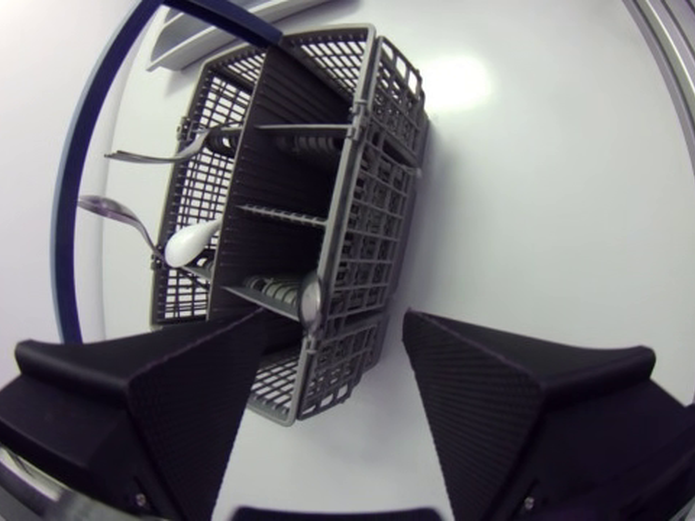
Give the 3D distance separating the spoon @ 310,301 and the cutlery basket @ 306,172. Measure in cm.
Between the spoon @ 310,301 and the cutlery basket @ 306,172, the distance is 11.9 centimetres.
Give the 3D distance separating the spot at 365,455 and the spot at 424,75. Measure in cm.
Between the spot at 365,455 and the spot at 424,75, the distance is 34.1 centimetres.
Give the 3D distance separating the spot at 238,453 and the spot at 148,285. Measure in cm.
Between the spot at 238,453 and the spot at 148,285, the distance is 28.0 centimetres.
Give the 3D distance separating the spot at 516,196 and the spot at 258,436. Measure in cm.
Between the spot at 516,196 and the spot at 258,436, the distance is 35.0 centimetres.
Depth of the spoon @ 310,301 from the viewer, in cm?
From where the picture was taken, the spoon @ 310,301 is about 15.1 centimetres away.
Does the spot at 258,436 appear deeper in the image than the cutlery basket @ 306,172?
Yes
